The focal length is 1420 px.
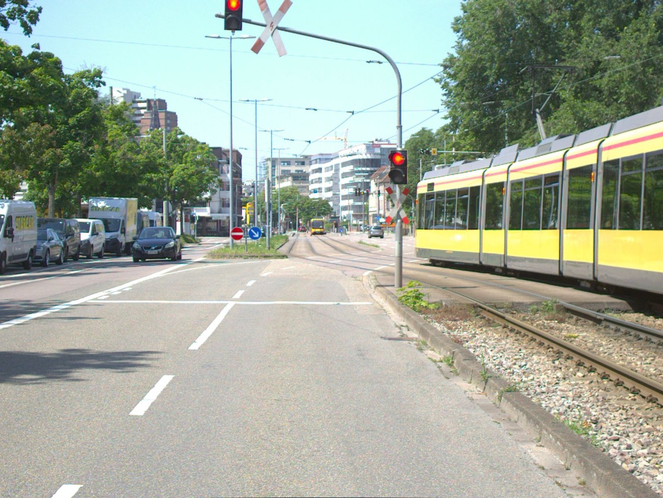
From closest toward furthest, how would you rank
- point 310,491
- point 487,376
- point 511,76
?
point 310,491 < point 487,376 < point 511,76

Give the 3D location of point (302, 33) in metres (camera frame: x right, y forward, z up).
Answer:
(-0.62, 30.84, 4.64)

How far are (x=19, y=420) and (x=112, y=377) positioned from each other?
10.6 ft

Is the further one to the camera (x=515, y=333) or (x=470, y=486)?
(x=515, y=333)

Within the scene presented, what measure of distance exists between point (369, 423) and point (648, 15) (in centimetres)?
6584

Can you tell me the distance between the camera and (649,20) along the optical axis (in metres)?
73.6

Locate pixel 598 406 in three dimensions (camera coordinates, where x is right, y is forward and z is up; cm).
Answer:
(228, 1214, -134)

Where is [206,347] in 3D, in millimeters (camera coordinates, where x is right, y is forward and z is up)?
(-1558, 17661, -1224)

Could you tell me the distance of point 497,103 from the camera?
249 ft

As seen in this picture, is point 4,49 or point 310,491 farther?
point 4,49

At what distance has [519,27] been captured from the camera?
73864 millimetres

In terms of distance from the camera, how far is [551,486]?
8.68 meters

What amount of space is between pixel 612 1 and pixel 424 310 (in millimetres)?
49443

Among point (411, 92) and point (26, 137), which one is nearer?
point (411, 92)

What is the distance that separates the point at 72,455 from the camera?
9301 millimetres

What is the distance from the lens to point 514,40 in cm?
7284

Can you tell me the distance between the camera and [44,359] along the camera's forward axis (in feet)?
51.9

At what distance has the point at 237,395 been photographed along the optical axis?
12845mm

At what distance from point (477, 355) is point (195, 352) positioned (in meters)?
3.47

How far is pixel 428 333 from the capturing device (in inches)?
812

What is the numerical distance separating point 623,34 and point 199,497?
7092 cm

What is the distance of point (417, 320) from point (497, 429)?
12019 mm

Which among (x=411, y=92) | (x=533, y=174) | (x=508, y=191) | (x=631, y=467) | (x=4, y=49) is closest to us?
(x=631, y=467)
